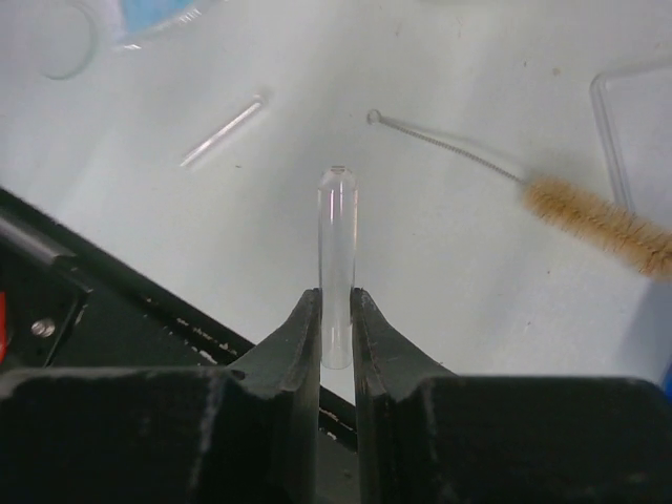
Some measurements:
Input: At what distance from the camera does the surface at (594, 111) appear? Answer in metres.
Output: 0.248 metres
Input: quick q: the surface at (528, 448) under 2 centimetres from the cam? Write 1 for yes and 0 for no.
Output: 0
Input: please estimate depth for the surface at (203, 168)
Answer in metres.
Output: 0.299 metres
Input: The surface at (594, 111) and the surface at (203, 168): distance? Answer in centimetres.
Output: 26.2 centimetres
